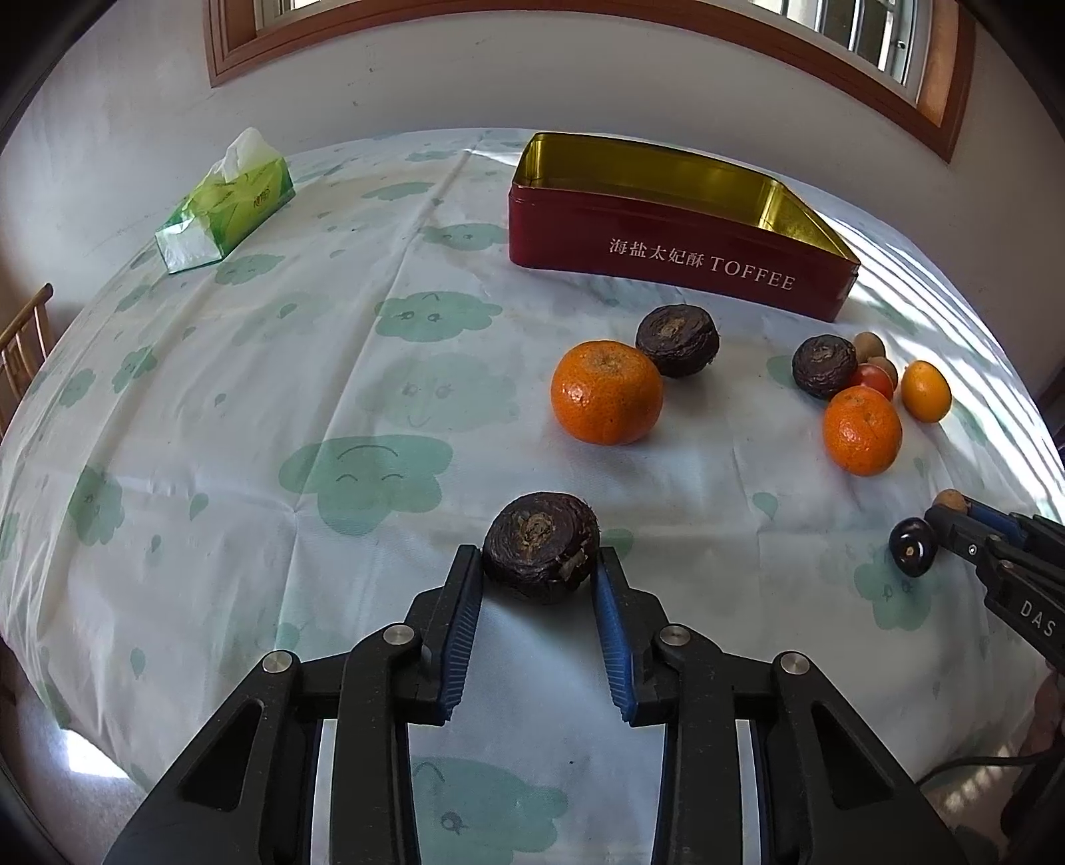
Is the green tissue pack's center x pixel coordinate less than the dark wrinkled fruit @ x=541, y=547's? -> Yes
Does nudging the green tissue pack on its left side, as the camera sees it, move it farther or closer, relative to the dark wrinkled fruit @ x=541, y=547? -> Closer
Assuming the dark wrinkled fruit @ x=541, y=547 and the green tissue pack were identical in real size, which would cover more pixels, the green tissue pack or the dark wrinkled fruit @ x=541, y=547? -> The dark wrinkled fruit
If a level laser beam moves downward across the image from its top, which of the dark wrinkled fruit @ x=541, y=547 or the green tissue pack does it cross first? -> The green tissue pack
